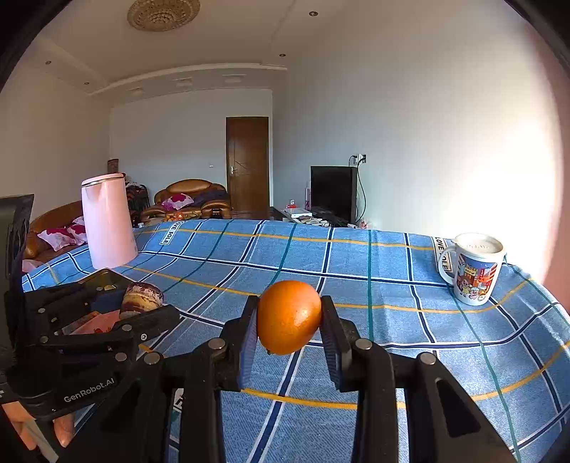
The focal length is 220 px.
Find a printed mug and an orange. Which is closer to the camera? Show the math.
Printed mug: pixel (473, 266), depth ≈ 23.2 cm
Orange: pixel (289, 306), depth ≈ 9.9 cm
Depths: 9.9 < 23.2
Closer: orange
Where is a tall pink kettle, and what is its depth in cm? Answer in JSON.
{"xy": [111, 242], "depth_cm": 38.2}
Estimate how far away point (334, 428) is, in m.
0.122
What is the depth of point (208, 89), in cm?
333.1
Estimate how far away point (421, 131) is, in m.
0.976
